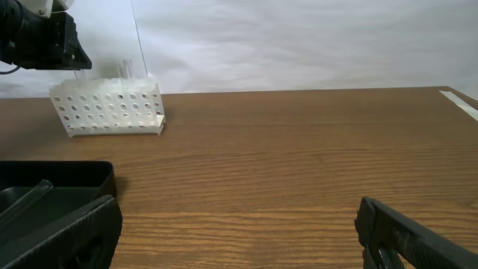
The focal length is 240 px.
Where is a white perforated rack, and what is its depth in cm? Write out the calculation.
Location: (105, 107)
Endpoints: (56, 108), (162, 105)
Size in pixels = sqrt((162 - 56)**2 + (108 - 105)**2) = 106 px
Actual size ~ 18.6 cm
Depth = focal length * actual size / size in pixels = 240 * 18.6 / 106 = 42.1 cm
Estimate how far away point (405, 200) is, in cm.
31.4
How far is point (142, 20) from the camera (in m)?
0.533
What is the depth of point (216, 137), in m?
0.448
